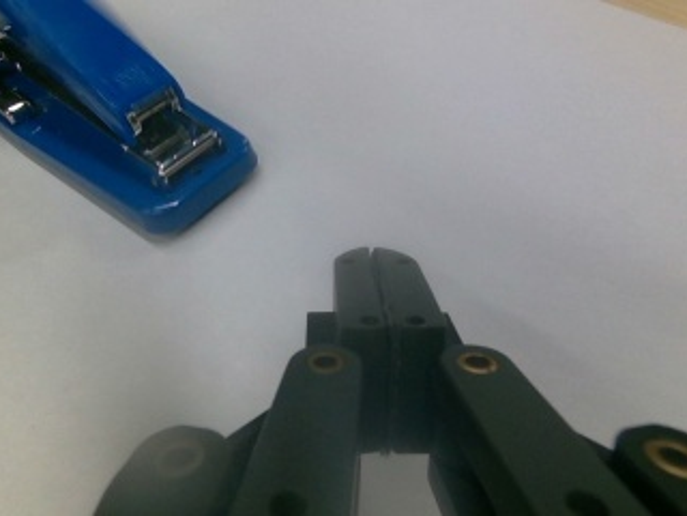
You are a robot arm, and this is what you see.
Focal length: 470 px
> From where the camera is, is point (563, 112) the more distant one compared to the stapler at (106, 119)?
Yes.
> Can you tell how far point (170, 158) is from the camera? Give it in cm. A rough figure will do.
Estimated at 16 cm.
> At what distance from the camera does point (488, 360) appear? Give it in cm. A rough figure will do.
Maybe 7 cm.
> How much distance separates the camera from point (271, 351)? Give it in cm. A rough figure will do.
Point (271, 351) sits about 13 cm away.
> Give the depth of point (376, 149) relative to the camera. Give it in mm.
That's 182 mm.
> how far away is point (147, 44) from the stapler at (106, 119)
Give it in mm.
It comes to 98 mm.
